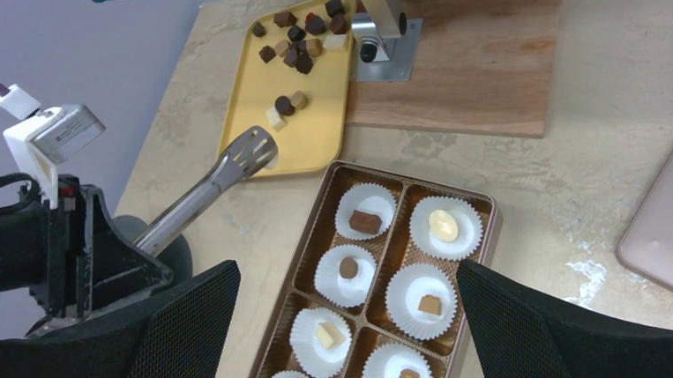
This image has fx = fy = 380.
**For the next grasp on the brown box at (392, 249), shift left or shift right? Reply in plain English.**
Horizontally, the brown box at (392, 249) is offset from the gripper to the right.

**In the left-right direction, how far is the yellow tray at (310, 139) from the fingers, in centimetres? Reply in plain English.**
Taken left-right from the claw, the yellow tray is located 5.6 cm to the left.

**how far sideways is the wooden board at (475, 91) from the tool tip
In centimetres, please. Reply in plain English.**
Compared with the fingertips, the wooden board at (475, 91) sits off to the side by 15.5 cm to the right.

**How far is the yellow tray in front of your fingers, counting only the gripper's forward direction, in centimetres? Reply in plain English.**
The along-axis distance from the fingertips to the yellow tray works out to 35.1 cm.

